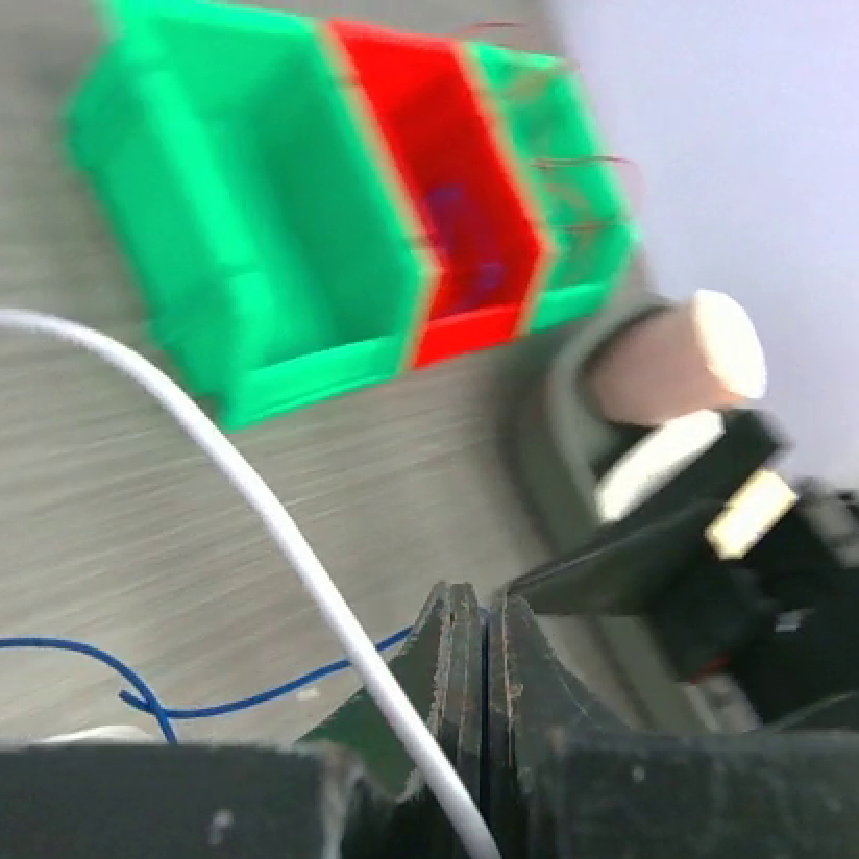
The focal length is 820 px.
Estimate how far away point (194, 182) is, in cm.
33.0
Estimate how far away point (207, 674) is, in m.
0.362
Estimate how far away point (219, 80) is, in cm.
41.1
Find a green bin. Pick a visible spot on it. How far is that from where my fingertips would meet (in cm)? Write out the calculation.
Where the fingertips would meet: at (479, 605), depth ≈ 14.9 cm
Green bin: at (280, 261), depth ≈ 45.0 cm
Forward = object depth - fingertip depth = 45.0 - 14.9 = 30.1 cm
Right of the fingertips ≈ -11.7 cm
Down from the fingertips ≈ -15.2 cm
Distance = √(forward² + right² + down²) = √(30.1² + (-11.7)² + (-15.2)²) = 35.7 cm
